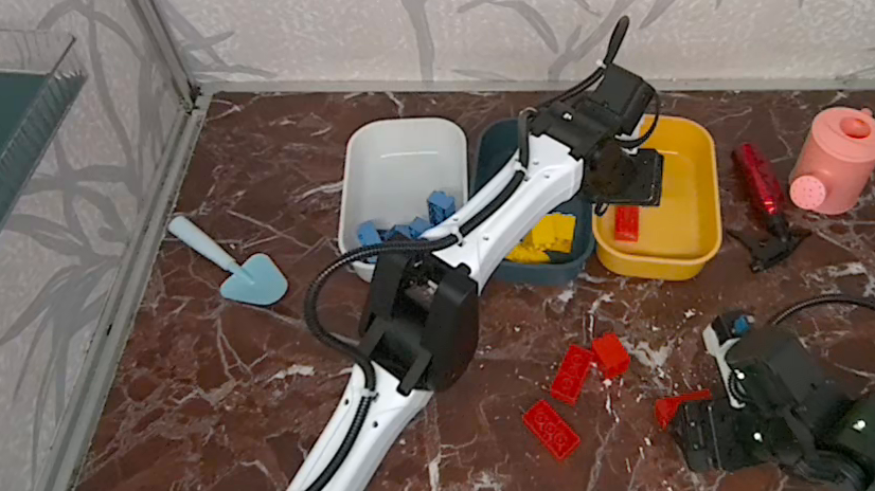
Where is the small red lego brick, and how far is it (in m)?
(612, 358), 0.919 m
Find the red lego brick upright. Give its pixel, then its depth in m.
(576, 363), 0.918 m
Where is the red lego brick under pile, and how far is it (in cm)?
(560, 440), 86.3 cm
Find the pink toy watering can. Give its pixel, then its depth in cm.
(842, 148), 100.2 cm
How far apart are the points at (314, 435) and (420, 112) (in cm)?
50.2
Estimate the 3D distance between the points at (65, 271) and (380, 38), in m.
0.53
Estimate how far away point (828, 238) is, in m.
1.05
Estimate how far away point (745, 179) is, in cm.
108.4
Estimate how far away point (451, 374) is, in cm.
67.6
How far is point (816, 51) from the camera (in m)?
1.24
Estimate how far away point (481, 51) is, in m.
1.22
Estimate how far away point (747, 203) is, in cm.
107.7
